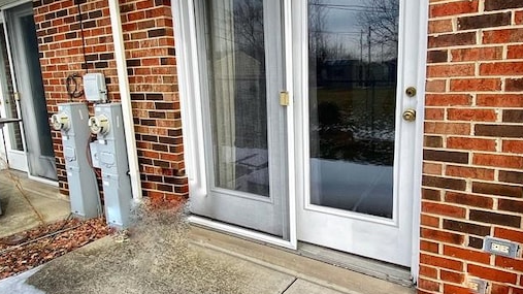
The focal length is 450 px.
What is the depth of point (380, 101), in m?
2.62
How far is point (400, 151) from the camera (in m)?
2.58
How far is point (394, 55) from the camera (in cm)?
254.2
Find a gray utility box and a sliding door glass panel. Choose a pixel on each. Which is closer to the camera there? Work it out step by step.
Gray utility box: pixel (112, 162), depth: about 352.0 cm
Sliding door glass panel: pixel (354, 69), depth: about 267.8 cm
Comparison: 267.8 < 352.0
Closer: sliding door glass panel
